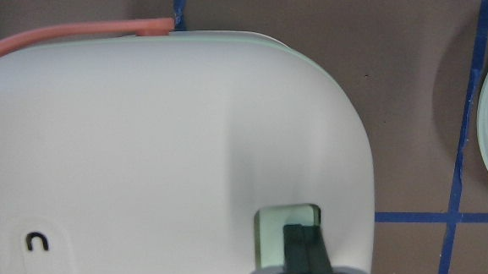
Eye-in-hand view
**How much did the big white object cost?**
Can't tell from the photo.

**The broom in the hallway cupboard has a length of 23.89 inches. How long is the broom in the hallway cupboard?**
The broom is 23.89 inches long.

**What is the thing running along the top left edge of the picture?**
It's a thin, curved, orange-red strip that looks like plastic.

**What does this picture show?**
A close view of a large white object with a rounded corner and a small pale green piece near the bottom, on a brown surface marked with blue lines.

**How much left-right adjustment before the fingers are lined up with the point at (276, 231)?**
left 11 millimeters

